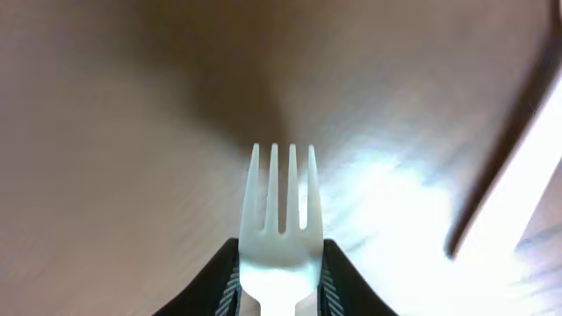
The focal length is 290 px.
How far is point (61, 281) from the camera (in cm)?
16.2
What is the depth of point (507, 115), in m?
0.110
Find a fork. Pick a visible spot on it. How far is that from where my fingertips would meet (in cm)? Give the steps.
Where the fingertips would meet: at (277, 261), depth ≈ 9.5 cm
Fork: at (279, 255), depth ≈ 9.0 cm
Forward = object depth - fingertip depth = 9.0 - 9.5 = -0.5 cm
Right of the fingertips ≈ 0.1 cm
Down from the fingertips ≈ -0.3 cm
Total distance = √(forward² + right² + down²) = √((-0.5)² + 0.1² + (-0.3)²) = 0.6 cm
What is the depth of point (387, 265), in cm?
14.4
